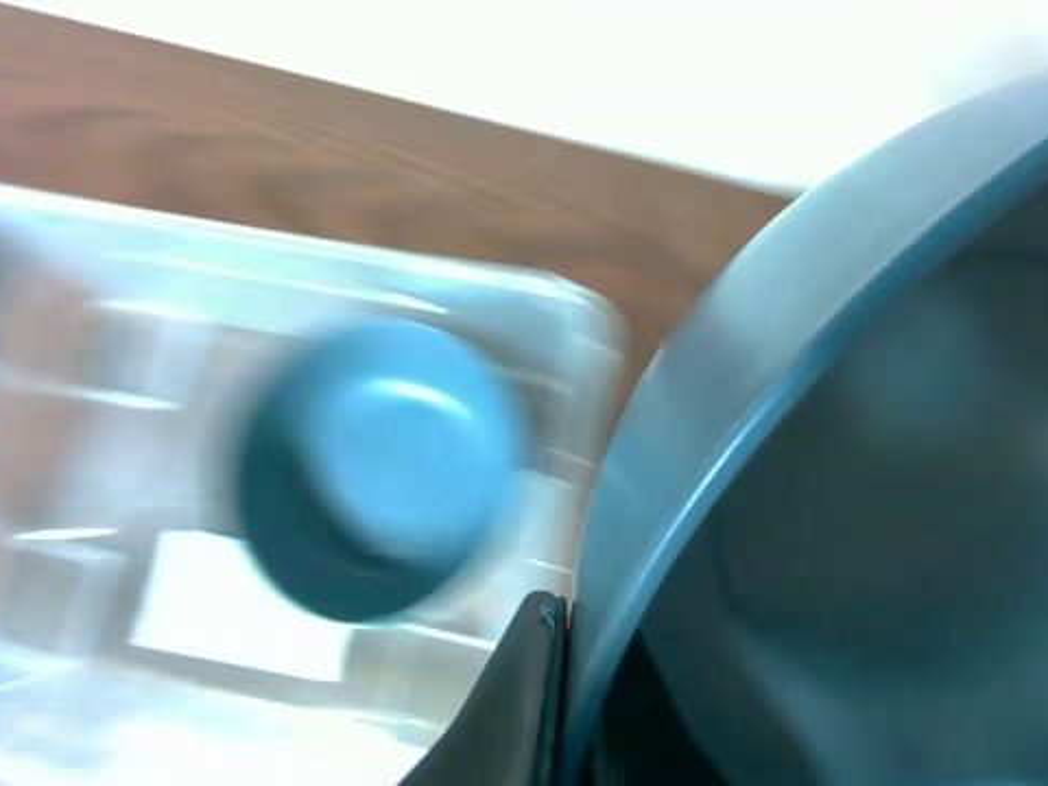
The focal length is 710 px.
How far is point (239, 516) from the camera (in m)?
0.384
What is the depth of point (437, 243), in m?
0.528
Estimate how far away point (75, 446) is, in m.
0.498
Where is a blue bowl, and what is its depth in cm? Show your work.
Pixel: (385, 435)
Opposite edges: (268, 573), (484, 357)
Apparent size = sqrt((484 - 268)^2 + (573 - 357)^2) = 305 px
Physical size ≈ 16.8 cm
Distance = focal length * physical size / apparent size = 710 * 16.8 / 305 = 39.1 cm
